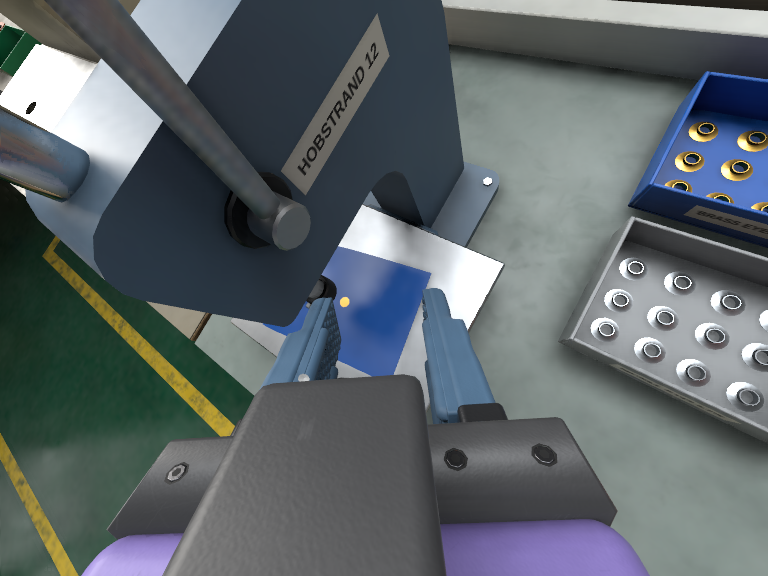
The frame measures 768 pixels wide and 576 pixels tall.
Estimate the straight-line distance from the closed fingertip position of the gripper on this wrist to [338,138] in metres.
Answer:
0.120

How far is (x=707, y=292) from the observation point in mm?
320

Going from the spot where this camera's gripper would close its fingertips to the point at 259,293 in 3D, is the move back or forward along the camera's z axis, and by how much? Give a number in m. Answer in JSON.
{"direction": "forward", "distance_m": 0.038}

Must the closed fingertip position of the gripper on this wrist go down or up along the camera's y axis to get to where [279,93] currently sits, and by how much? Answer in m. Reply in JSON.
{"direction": "up", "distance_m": 0.111}

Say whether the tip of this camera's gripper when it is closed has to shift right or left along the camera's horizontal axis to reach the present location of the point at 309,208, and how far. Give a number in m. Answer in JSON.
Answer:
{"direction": "left", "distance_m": 0.048}

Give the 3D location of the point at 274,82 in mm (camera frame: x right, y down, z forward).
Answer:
(-52, -98, 142)

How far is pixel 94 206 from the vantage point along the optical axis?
0.370 feet

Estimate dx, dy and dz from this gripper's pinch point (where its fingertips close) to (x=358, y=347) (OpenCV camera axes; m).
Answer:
(-0.029, 0.058, 0.205)

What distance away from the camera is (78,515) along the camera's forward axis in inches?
58.96

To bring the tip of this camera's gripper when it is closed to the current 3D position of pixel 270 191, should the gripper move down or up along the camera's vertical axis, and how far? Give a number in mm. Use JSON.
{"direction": "up", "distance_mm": 61}

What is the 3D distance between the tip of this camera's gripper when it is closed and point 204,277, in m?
0.095

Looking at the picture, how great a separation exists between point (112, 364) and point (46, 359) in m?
0.606

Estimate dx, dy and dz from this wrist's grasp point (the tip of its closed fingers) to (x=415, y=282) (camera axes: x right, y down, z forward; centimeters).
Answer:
(4.1, -2.1, 20.3)

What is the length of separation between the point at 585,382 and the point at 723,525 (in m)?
0.158

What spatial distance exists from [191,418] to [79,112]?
168.3 centimetres

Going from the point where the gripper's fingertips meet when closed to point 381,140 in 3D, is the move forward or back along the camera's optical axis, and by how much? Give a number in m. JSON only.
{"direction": "forward", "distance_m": 0.075}

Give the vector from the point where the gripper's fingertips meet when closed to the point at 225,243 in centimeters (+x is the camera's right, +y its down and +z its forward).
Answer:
(-8.3, -3.8, 0.1)

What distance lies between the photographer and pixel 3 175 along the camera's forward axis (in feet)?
0.343

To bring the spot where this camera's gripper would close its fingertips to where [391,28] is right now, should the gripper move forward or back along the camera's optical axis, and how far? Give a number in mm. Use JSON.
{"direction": "forward", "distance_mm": 32}

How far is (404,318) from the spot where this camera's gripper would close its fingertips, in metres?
0.200
